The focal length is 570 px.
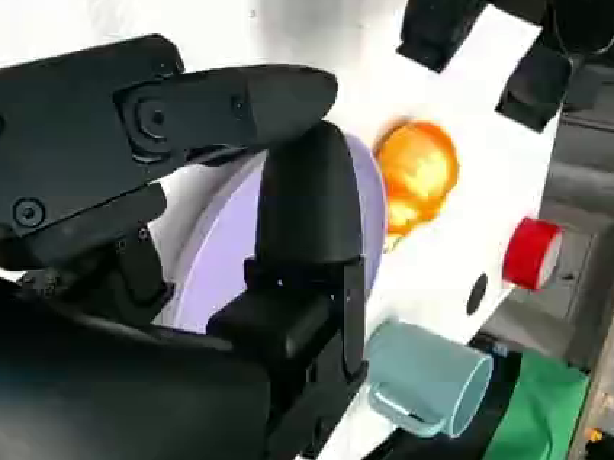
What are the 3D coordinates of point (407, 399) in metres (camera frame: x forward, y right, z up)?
(0.475, 0.083, -0.142)

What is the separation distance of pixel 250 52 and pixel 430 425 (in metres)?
0.333

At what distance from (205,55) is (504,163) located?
1.553ft

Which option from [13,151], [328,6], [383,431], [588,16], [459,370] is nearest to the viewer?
[13,151]

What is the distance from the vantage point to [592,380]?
6.754 ft

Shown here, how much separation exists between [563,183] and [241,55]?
1.871 m

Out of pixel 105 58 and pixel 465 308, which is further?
pixel 465 308

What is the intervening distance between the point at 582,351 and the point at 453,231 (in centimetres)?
178.7

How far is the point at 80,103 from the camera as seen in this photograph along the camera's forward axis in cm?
7.6

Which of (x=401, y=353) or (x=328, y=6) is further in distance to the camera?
(x=401, y=353)

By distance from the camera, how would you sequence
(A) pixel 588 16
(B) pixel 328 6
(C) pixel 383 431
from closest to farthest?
(A) pixel 588 16
(B) pixel 328 6
(C) pixel 383 431

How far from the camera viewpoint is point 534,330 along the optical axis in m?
2.173

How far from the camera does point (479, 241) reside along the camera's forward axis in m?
0.670

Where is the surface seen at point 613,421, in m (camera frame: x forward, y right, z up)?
(2.522, 1.341, -0.844)

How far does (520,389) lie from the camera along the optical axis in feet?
3.740

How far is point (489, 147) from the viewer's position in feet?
1.973

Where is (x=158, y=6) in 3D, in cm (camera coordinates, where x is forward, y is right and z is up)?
(22.6, -5.9, 8.9)

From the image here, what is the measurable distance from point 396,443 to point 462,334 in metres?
0.368

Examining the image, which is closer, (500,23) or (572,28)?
(572,28)

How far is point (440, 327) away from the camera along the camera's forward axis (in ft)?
2.179

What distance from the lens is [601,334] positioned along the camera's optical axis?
6.686 ft

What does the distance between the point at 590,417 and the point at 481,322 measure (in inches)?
68.60

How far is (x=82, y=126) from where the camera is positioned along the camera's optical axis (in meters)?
0.077
